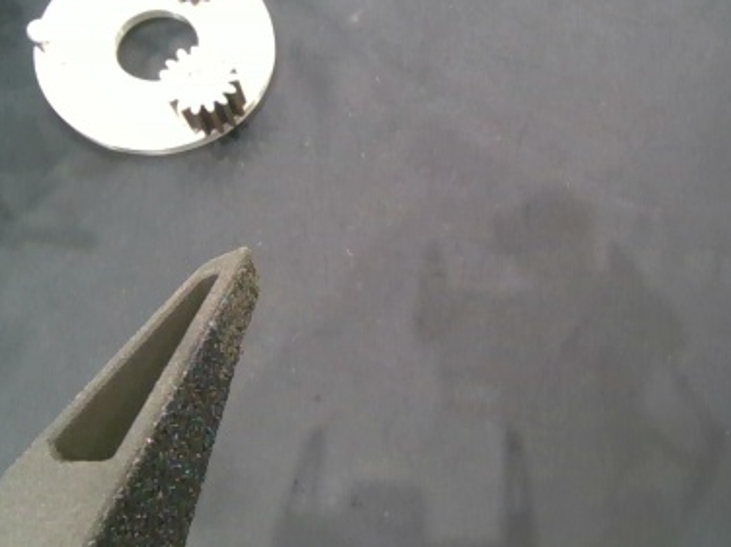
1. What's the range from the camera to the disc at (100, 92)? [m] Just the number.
0.393
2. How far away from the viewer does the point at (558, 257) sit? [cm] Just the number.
36.1
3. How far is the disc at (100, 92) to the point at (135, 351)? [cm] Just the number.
33.7
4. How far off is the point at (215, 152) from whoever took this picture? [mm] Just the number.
388
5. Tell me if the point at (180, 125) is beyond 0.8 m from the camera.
no
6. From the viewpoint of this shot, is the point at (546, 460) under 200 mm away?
no
